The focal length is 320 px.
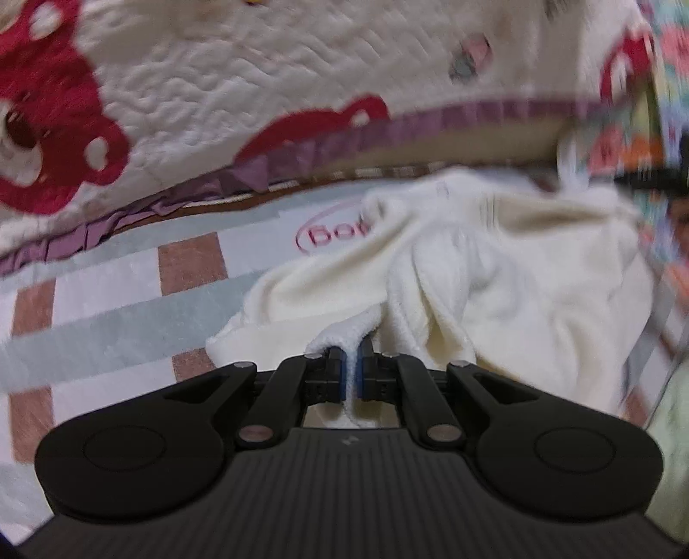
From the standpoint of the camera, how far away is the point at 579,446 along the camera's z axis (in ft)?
0.150

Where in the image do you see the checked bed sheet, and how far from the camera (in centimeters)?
[108, 310], 24.4 centimeters

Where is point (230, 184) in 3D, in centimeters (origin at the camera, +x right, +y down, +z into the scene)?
(-14.0, -9.6, 35.7)

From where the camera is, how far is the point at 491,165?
53.9 centimetres

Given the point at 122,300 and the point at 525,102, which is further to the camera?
the point at 525,102

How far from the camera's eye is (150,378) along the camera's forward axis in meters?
0.217

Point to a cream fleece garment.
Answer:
(508,275)

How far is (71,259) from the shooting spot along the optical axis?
267 millimetres

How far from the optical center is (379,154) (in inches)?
16.65

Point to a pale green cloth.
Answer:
[672,430]

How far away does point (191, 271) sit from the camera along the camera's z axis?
0.960 feet

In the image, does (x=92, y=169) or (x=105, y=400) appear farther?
(x=92, y=169)

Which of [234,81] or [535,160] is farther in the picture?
[535,160]

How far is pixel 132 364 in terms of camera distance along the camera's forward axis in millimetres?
220

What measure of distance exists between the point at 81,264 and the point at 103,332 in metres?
0.102

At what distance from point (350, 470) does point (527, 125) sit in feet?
2.049

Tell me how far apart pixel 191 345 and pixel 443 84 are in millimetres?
422

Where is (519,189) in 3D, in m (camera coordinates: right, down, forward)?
(0.306, -0.135, 0.506)

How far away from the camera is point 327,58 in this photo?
289mm

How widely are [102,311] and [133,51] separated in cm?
24.7
